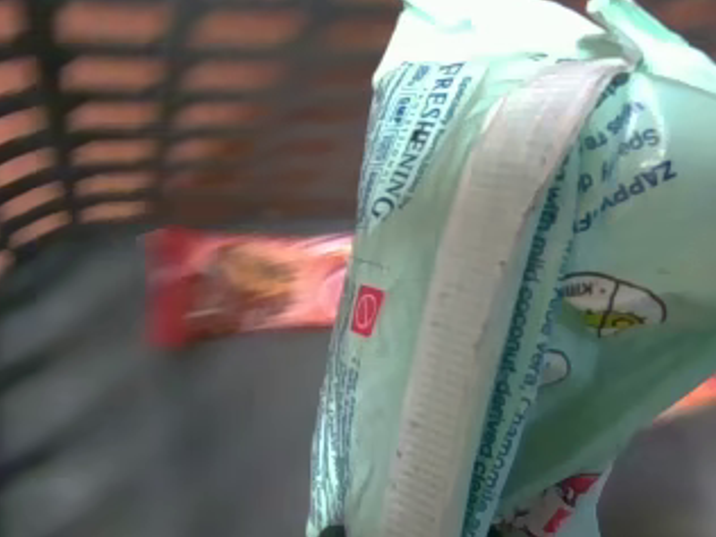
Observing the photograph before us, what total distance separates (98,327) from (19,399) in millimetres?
40

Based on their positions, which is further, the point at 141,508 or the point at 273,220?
the point at 273,220

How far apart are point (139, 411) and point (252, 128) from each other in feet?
0.40

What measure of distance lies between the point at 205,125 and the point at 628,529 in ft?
0.90

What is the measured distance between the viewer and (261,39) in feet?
0.73

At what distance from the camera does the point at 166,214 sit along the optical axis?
307mm

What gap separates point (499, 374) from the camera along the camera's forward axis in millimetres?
73

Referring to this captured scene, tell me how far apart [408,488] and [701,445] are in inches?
14.19

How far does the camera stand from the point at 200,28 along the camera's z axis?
213mm

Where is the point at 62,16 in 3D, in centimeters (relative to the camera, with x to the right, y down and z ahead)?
(-7.6, -6.5, 19.8)

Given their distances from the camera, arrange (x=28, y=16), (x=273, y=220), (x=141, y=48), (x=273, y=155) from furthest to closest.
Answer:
(x=273, y=220) → (x=273, y=155) → (x=141, y=48) → (x=28, y=16)

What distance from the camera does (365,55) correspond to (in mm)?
237

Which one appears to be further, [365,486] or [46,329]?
[46,329]

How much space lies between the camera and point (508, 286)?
0.234 feet

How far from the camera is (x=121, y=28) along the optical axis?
20.7 cm

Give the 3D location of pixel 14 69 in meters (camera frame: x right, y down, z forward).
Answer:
(-0.093, -0.054, 0.209)

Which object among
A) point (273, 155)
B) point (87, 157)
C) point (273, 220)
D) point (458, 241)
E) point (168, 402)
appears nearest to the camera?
point (458, 241)

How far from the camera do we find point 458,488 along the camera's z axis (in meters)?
0.07

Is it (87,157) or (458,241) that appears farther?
(87,157)

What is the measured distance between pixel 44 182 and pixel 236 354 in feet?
0.34

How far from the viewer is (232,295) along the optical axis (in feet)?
1.02

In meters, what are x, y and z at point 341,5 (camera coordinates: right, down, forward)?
(-0.004, -0.074, 0.214)
